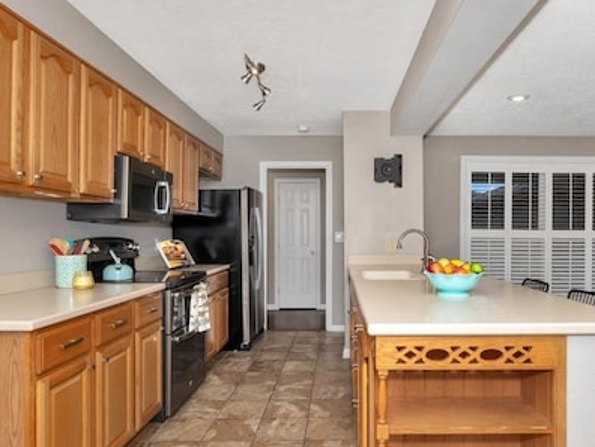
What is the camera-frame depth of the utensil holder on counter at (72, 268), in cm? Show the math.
Opposite edges: (70, 254), (70, 288)
Real size across the line of sight ≈ 19.1 cm
Apparent size = 288 - 254 = 34 px
Focal length ≈ 470 px
Distance = focal length * real size / apparent size = 470 * 19.1 / 34 = 264.0 cm
